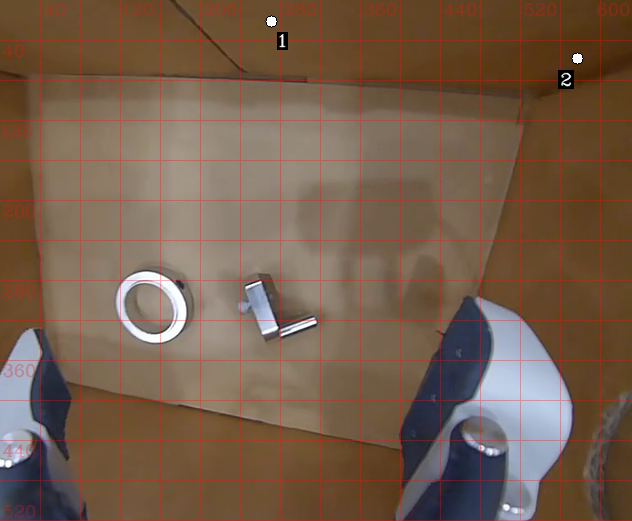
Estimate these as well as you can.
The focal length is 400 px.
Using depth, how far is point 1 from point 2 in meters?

In the real scene, point 1 and point 2 are separated by 0.105 m, point to point.

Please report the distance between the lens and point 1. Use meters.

From the viewpoint of this photo, point 1 is 0.139 m away.

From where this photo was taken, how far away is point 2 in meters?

The camera's distance to point 2 comes out to 0.150 m.

